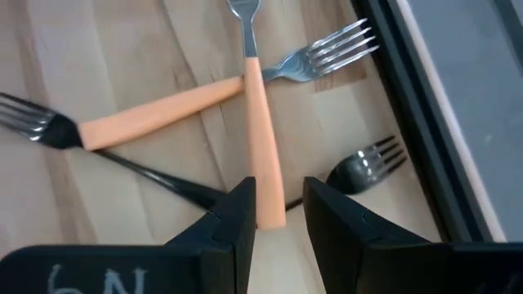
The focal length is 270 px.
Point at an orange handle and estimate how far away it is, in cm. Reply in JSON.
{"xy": [106, 131], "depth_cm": 17.2}
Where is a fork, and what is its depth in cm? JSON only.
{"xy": [335, 51], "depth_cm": 19.2}
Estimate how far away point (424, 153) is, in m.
0.177
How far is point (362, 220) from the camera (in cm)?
7.0
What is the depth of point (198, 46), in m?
0.196
